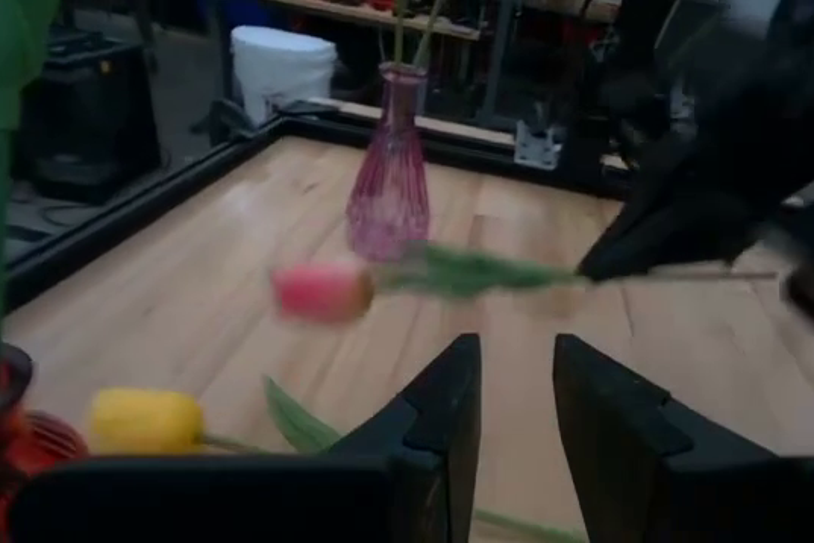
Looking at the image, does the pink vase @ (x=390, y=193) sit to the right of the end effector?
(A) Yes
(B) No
B
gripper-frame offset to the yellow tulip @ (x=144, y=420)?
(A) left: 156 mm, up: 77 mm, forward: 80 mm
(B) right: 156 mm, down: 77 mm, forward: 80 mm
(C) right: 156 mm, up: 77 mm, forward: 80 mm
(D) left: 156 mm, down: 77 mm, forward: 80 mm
D
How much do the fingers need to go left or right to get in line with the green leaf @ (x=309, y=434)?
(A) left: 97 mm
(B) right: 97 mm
A
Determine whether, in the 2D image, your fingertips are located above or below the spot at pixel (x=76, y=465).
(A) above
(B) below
A
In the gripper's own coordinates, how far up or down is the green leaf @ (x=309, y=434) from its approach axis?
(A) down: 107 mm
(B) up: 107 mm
A
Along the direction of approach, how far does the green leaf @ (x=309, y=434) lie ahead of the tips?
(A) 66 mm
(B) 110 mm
B
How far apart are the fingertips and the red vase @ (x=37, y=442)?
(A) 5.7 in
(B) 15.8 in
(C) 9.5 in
A
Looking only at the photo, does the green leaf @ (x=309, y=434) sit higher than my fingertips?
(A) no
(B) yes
A
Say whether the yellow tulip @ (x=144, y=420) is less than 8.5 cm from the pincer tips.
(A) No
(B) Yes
A
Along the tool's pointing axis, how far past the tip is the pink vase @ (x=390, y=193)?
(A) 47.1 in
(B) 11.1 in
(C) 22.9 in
B
